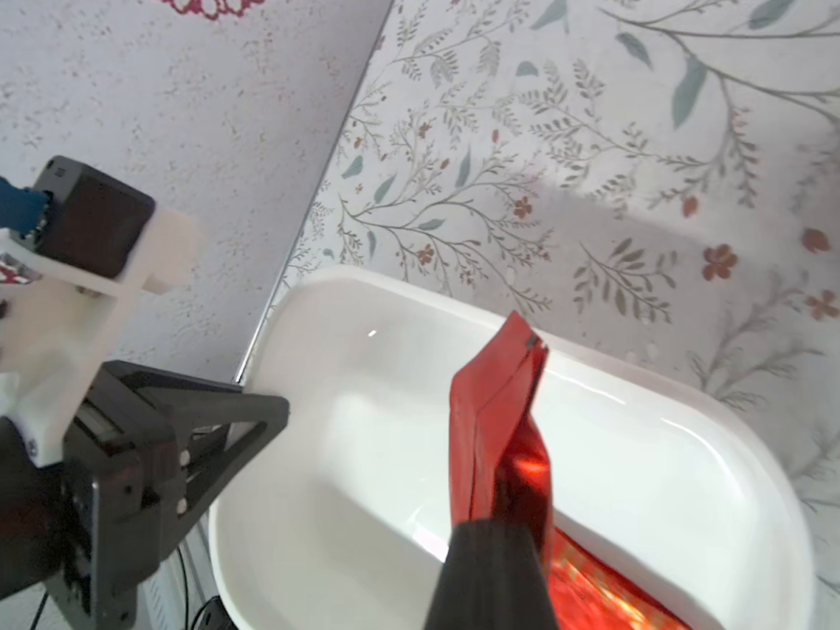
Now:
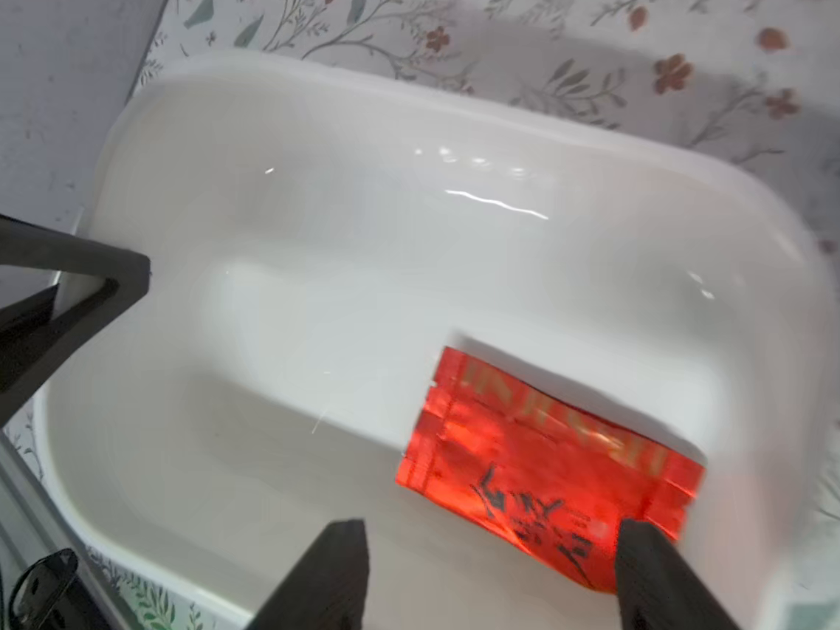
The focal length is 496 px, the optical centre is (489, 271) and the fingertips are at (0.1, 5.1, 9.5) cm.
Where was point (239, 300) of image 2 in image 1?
[351, 427]
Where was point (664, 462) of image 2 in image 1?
out of view
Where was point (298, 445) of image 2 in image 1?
[386, 561]
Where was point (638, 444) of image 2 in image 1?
[659, 620]
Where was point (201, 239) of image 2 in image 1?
[326, 378]
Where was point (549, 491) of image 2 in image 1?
out of view
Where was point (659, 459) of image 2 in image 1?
out of view
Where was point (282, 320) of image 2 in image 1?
[381, 447]
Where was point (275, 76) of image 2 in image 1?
[379, 289]
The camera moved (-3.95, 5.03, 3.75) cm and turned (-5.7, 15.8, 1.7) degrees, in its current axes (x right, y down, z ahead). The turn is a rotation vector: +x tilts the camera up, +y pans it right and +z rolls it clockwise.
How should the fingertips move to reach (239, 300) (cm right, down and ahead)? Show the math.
Same point in image 1: (351, 427)
Lens distortion: small, but non-square pixels can throw off triangulation
Depth ≈ 23.6 cm
Right of the camera = (x - centre x) × depth / focal length = (239 - 489) × 23.6 / 496 = -11.9 cm
Down from the camera = (y - centre y) × depth / focal length = (300 - 271) × 23.6 / 496 = 1.4 cm
From the fingertips = (right, down, depth) - fingertips = (-11.9, 1.4, 23.6) - (0.1, 5.1, 9.5) = (-12.0, -3.7, 14.1) cm
If I closed now, would that point be between the fingertips? no
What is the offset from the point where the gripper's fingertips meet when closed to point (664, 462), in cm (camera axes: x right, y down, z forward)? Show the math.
Same point in image 1: out of view, so can't triangulate
Depth ≈ 17.6 cm
Right of the camera ≈ 6.2 cm
Down from the camera ≈ 6.3 cm
From the fingertips = (right, down, depth) - fingertips = (6.2, 6.3, 17.6) - (0.1, 5.1, 9.5) = (6.1, 1.2, 8.1) cm
If I closed now, would that point be between the fingertips? no
